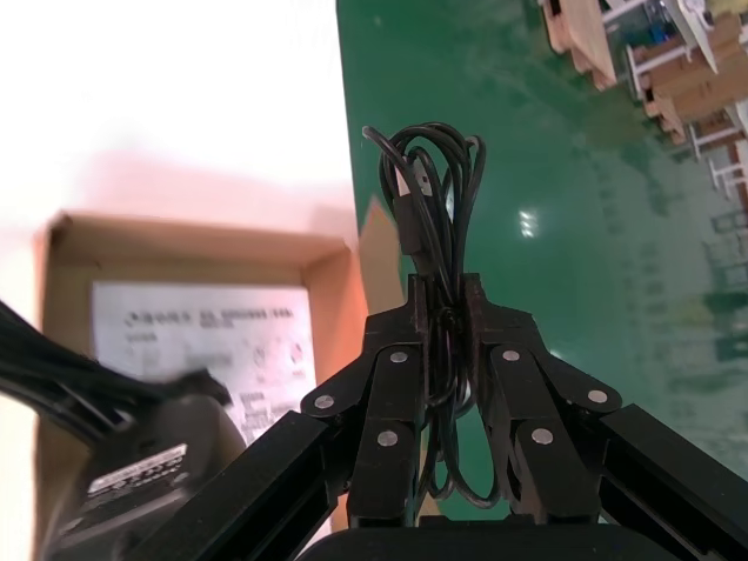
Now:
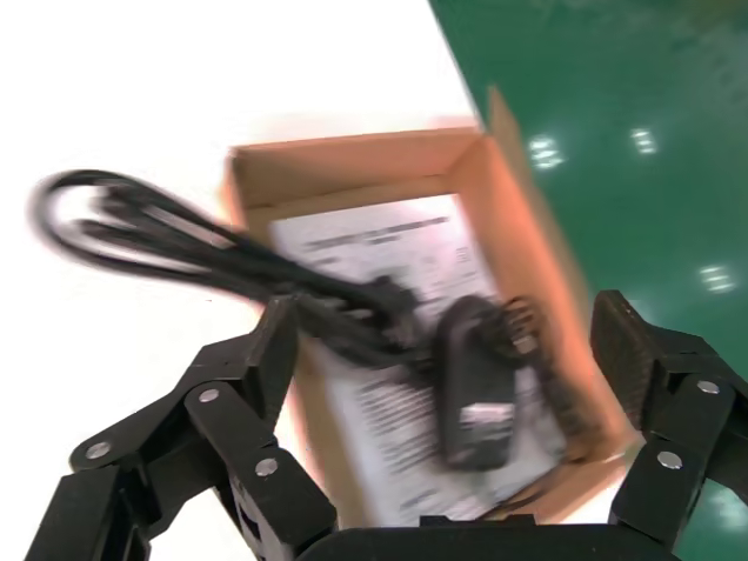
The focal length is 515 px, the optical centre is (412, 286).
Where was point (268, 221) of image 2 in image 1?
[91, 281]
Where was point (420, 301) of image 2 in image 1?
[234, 398]
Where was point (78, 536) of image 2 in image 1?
on the gripper
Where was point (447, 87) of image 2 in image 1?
[337, 168]
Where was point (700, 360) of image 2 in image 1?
on the gripper
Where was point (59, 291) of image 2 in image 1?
out of view
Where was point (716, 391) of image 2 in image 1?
on the gripper
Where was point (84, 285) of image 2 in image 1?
out of view
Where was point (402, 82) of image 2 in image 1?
[292, 153]
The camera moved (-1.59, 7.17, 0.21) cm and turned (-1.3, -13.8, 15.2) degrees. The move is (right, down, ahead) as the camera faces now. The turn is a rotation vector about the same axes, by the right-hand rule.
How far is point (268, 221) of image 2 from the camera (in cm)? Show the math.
Same point in image 1: (91, 281)
Lens distortion: small
With the camera's turn undone = (91, 281) rotated by (1.3, 13.8, -15.2) degrees = (249, 331)
Disparity in y = 331 - 221 = 110 px
Pixels from centre = 331 - 286 = 45 px
Depth = (focal length * move down - pixels from centre * move ahead) / disparity = (515 * 7.17 - 45 * 0.21) / 110 = (3692.55 - 9.45) / 110 = 3683.1 / 110 = 33.5 cm
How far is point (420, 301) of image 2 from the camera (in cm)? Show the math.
Same point in image 1: (234, 398)
Lens distortion: small
With the camera's turn undone = (234, 398) rotated by (1.3, 13.8, -15.2) degrees = (395, 406)
Disparity in y = 406 - 301 = 105 px
Pixels from centre = 406 - 286 = 120 px
Depth = (focal length * move down - pixels from centre * move ahead) / disparity = (515 * 7.17 - 120 * 0.21) / 105 = (3692.55 - 25.2) / 105 = 3667.35 / 105 = 34.9 cm
